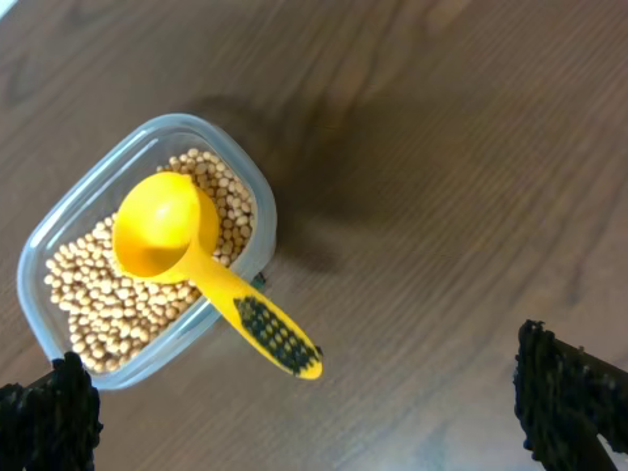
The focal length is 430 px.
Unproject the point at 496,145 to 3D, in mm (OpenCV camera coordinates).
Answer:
(115, -57, 274)

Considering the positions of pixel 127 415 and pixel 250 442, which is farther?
pixel 127 415

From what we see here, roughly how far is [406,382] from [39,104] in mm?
390

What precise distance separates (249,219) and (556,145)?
0.194 m

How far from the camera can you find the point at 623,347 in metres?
0.238

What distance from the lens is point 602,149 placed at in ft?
0.852

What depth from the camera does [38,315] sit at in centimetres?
24.3

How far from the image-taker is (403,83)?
0.298 m

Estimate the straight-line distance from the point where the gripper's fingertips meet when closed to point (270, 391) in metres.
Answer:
0.195

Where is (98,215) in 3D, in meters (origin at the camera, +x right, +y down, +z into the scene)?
(-0.140, -0.013, 0.267)

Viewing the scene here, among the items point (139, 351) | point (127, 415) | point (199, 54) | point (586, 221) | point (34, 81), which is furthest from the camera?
point (34, 81)

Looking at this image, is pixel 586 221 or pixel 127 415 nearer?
pixel 586 221

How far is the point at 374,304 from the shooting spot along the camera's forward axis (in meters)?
0.272

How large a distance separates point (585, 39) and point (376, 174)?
15.5 cm

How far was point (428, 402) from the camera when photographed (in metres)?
0.254

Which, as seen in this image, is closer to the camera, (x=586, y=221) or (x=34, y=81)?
(x=586, y=221)

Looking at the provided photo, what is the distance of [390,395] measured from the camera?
25.9 centimetres

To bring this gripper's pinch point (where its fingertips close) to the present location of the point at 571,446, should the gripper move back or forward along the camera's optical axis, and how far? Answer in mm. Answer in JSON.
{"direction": "back", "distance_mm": 24}

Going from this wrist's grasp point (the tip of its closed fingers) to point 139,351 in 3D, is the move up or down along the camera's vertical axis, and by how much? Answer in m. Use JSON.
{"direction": "down", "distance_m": 0.031}

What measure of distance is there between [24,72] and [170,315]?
314 mm

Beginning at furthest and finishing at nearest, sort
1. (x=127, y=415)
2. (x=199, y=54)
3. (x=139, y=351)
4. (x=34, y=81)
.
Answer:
1. (x=34, y=81)
2. (x=199, y=54)
3. (x=127, y=415)
4. (x=139, y=351)

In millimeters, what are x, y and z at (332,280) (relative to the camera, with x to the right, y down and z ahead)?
(12, 30, 281)

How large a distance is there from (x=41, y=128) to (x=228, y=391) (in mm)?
289

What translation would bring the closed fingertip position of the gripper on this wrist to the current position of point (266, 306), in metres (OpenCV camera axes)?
(-0.018, 0.000, 0.109)

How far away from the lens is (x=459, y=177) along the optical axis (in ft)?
0.904

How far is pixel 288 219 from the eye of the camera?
297 millimetres

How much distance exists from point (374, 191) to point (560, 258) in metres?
0.116
